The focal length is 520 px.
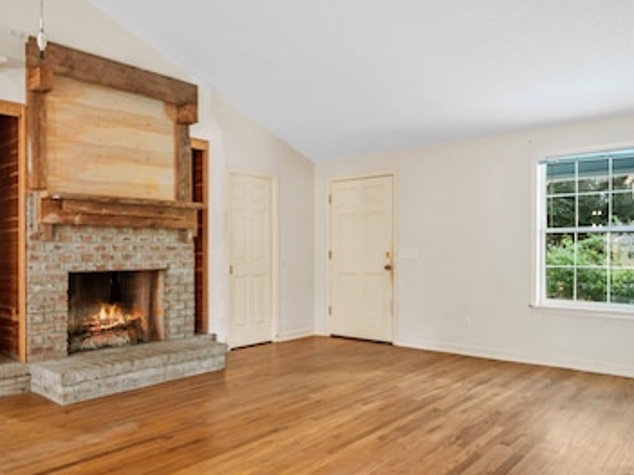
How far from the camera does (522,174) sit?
5593mm

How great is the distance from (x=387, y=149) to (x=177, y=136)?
8.39 feet

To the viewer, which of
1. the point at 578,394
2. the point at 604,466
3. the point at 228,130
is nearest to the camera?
the point at 604,466

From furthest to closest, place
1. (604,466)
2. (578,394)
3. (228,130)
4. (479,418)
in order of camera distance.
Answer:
(228,130) > (578,394) > (479,418) > (604,466)

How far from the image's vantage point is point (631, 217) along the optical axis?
5.14 metres

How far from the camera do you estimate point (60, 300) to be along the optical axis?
13.5 feet

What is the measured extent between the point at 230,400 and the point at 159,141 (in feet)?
8.47

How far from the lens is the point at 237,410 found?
3.58 metres

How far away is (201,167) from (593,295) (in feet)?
13.4

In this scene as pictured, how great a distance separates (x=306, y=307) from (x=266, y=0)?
393 cm

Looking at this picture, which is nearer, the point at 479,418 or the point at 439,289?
the point at 479,418

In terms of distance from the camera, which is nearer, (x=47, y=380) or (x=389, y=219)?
(x=47, y=380)

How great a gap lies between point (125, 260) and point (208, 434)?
2133mm

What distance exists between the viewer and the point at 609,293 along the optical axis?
526 centimetres

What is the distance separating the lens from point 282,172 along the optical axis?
6.57m

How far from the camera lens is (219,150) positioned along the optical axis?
5.69 metres

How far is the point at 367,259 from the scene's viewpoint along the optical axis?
21.8 ft

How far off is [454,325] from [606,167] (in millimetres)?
2131

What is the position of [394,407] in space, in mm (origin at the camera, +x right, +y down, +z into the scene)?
(535, 1219, 3793)

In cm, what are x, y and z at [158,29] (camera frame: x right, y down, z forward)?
(-148, -191, 473)

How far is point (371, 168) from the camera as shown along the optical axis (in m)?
6.62

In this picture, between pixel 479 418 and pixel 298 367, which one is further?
pixel 298 367

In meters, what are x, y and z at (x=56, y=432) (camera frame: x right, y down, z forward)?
(-1.61, 1.20, 3.01)
